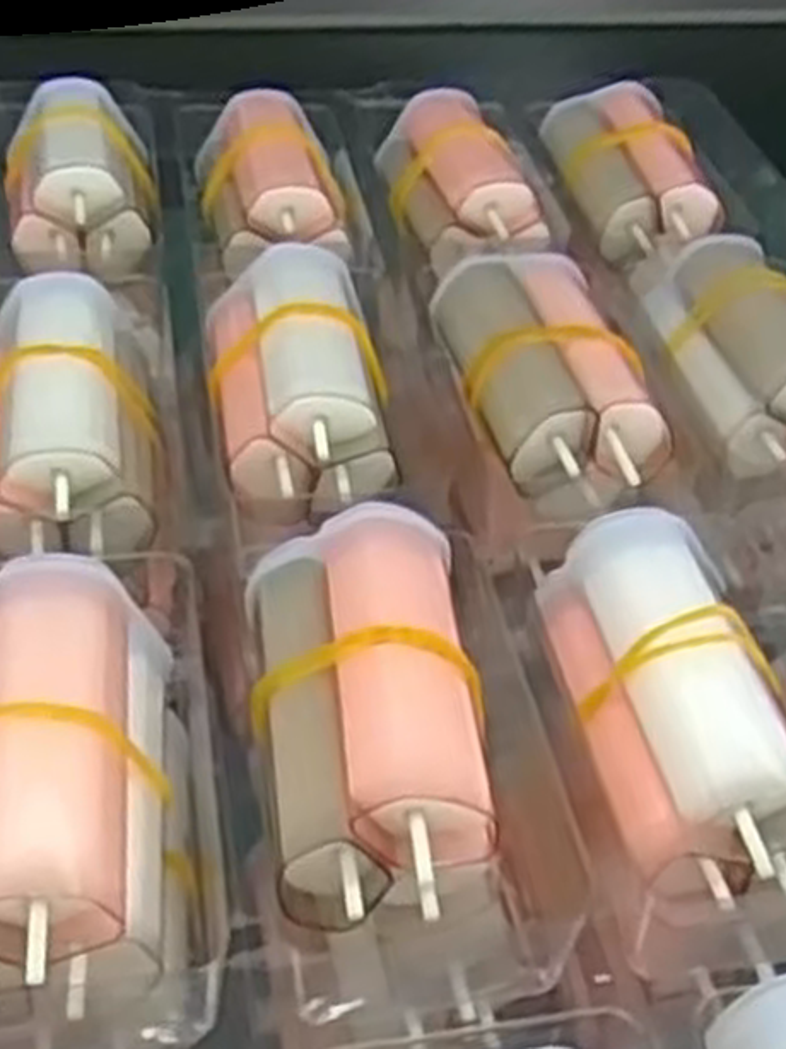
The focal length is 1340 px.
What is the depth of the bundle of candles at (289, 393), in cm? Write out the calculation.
Edges: (269, 246), (328, 511)
Physical span ≈ 5.9 cm
Span in the image = √((328 − 269)² + (511 − 246)²) = 271 px
Distance = focal length × physical span / span in the image = 1340 × 5.9 / 271 = 29.2 cm
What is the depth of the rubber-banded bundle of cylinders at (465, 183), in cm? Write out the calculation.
Edges: (421, 91), (484, 247)
Physical span ≈ 4.6 cm
Span in the image = √((484 − 421)² + (247 − 91)²) = 168 px
Distance = focal length × physical span / span in the image = 1340 × 4.6 / 168 = 36.7 cm
